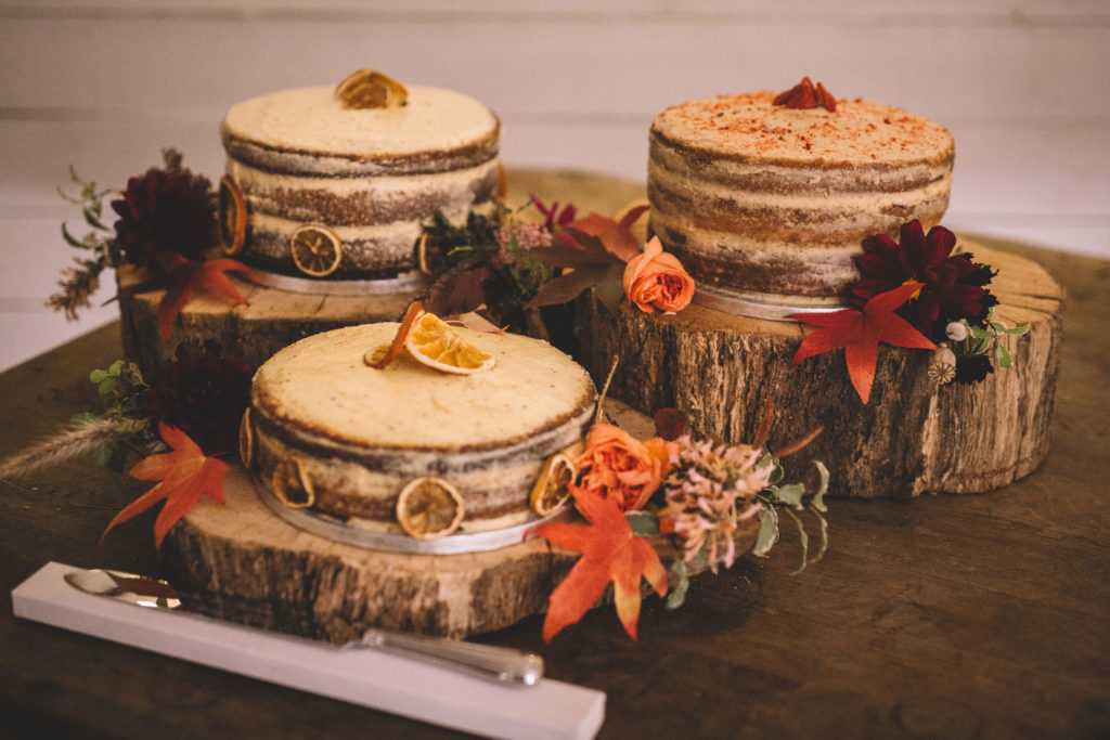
(1) Give your best guess for how wide the floral arrangement at (x=669, y=511) is.
[A] 8.6 centimeters
[B] 3.9 centimeters
[C] 18.6 centimeters
Solution: [C]
(2) How long is the wood slice stand at (x=353, y=576)?
[A] 19.3 centimeters
[B] 35.4 centimeters
Solution: [B]
(3) For real, which is bigger: the cake with red spice topping at (x=790, y=189) or the silver cake server?
[A] the silver cake server
[B] the cake with red spice topping
Solution: [A]
